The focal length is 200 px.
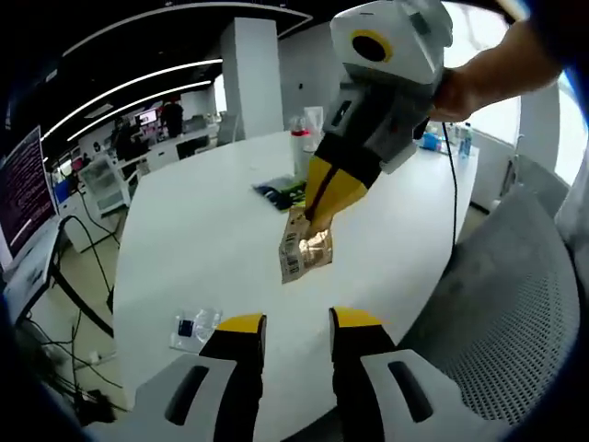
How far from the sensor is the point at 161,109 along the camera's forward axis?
349.2cm

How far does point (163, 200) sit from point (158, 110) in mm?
5126

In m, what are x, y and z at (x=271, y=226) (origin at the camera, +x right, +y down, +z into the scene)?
(-0.046, 0.011, 0.341)

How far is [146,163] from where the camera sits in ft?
5.719

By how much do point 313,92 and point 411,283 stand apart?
3.564 meters

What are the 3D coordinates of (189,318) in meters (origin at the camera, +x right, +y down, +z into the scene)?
(-0.135, 0.121, 0.193)

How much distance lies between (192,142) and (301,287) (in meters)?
2.606

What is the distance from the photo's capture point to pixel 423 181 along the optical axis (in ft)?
1.550

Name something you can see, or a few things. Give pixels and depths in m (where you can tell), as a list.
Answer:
- white bottle (299, 143): 0.438 m
- small clear packet (195, 324)
- white table (202, 239): 0.323 m
- grey mesh chair (515, 304)
- gold foil sachet (304, 249): 0.151 m

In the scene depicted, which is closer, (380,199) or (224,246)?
(224,246)

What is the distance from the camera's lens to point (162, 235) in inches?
13.43

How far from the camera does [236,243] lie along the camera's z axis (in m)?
0.309

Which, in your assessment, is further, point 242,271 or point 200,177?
point 200,177

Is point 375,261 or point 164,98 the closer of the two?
point 375,261

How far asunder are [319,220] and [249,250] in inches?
7.05

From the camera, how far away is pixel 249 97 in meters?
2.442

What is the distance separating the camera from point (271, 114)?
2.776 meters

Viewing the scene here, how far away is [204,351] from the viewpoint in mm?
66
